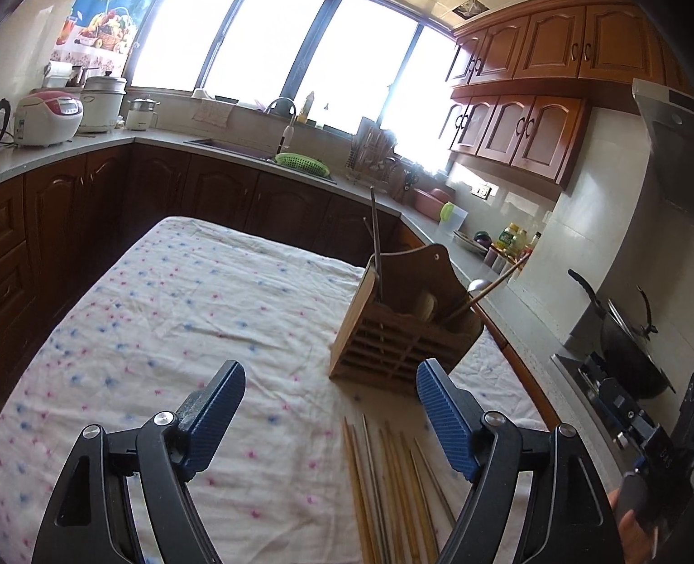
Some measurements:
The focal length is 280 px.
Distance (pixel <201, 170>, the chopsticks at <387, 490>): 135.4 centimeters
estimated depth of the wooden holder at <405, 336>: 29.6 centimeters
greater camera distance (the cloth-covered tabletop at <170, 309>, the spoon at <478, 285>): The spoon
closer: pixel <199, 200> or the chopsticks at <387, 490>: The chopsticks at <387, 490>
